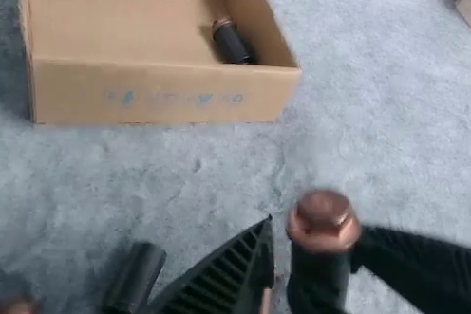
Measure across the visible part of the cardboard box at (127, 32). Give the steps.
Actual size ≈ 15.4 cm
Edges: (23, 32), (280, 32)
Apparent size = 280 − 23 = 257 px
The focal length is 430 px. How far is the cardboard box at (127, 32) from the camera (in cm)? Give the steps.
Depth = focal length × actual size ÷ apparent size = 430 × 15.4 ÷ 257 = 25.8 cm
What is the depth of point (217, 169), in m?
0.267
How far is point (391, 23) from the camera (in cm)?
47.7
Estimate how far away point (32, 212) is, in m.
0.209
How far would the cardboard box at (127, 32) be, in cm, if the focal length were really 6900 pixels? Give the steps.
Depth = focal length × actual size ÷ apparent size = 6900 × 15.4 ÷ 257 = 413.5 cm
